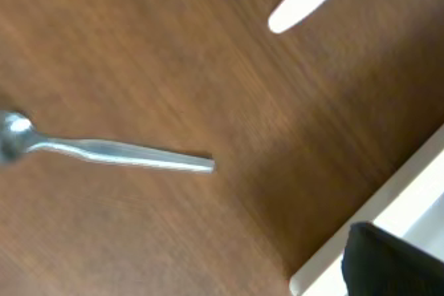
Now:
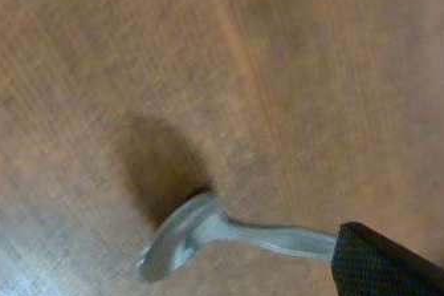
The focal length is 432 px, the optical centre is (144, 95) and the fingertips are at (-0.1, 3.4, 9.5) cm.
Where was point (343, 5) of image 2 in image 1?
out of view
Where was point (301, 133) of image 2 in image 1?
[77, 75]
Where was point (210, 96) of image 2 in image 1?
[5, 60]
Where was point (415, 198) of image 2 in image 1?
[200, 114]
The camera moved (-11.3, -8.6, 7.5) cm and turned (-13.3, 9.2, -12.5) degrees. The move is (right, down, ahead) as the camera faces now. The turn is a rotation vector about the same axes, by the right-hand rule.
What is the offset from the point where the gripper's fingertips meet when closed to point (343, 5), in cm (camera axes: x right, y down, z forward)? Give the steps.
Same point in image 1: out of view, so can't triangulate
Depth by eye ≈ 13.1 cm
Right of the camera = (x - centre x) * depth / focal length = (343 - 144) * 13.1 / 432 = 6.0 cm
Down from the camera = (y - centre y) * depth / focal length = (5 - 95) * 13.1 / 432 = -2.7 cm
From the fingertips = (right, down, depth) - fingertips = (6.0, -2.7, 13.1) - (-0.1, 3.4, 9.5) = (6.1, -6.1, 3.6) cm
Between the fingers? no
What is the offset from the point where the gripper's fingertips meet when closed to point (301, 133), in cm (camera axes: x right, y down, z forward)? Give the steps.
Same point in image 1: (77, 75)
Lens distortion: small
Without the rotation = (77, 75) rotated by (13.3, -9.2, 12.5) degrees = (17, -54)
Parallax in x = 17 - 301 = -284 px
Pixels from centre = 17 - 144 = -127 px
Depth = (focal length * move right - pixels from centre * move ahead) / parallax = (432 * (-11.3) - (-127) * 7.5) / (-284) = (-4881.6 - (-952.5)) / (-284) = -3929.1 / (-284) = 13.8 cm
Right of the camera = (x - centre x) * depth / focal length = (301 - 144) * 13.8 / 432 = 5.0 cm
Down from the camera = (y - centre y) * depth / focal length = (133 - 95) * 13.8 / 432 = 1.2 cm
From the fingertips = (right, down, depth) - fingertips = (5.0, 1.2, 13.8) - (-0.1, 3.4, 9.5) = (5.1, -2.2, 4.3) cm
Between the fingers? no
